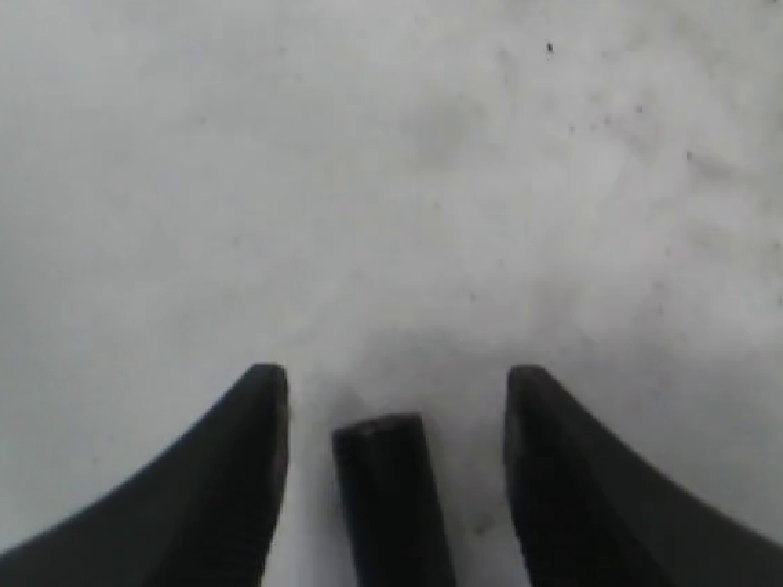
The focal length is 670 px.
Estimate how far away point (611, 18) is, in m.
0.151
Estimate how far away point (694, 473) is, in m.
0.131
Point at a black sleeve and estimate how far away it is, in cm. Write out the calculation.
Pixel: (393, 500)
Endpoints: (343, 518), (438, 498)
Apparent size = sqrt((438 - 343)**2 + (518 - 498)**2) = 97 px
Physical size ~ 1.9 cm
Distance from the camera = focal length * physical size / apparent size = 670 * 1.9 / 97 = 13.1 cm
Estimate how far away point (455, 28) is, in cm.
15.6
